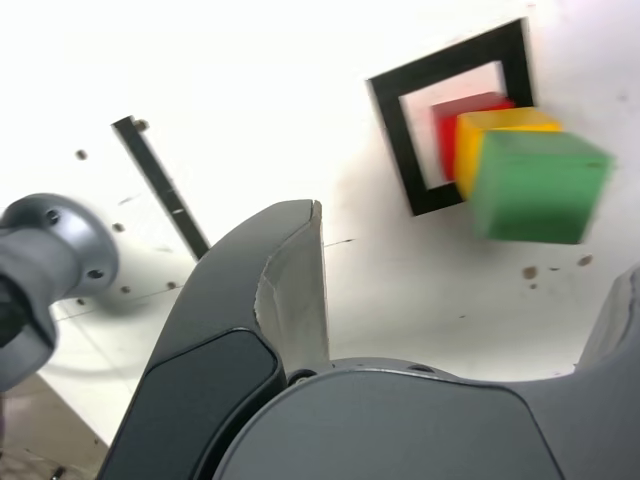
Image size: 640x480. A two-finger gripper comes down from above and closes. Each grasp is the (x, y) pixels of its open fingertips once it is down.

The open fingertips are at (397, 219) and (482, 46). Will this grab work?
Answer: No

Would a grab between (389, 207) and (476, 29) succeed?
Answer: No

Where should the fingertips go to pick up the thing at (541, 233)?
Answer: [[455, 220], [591, 126]]

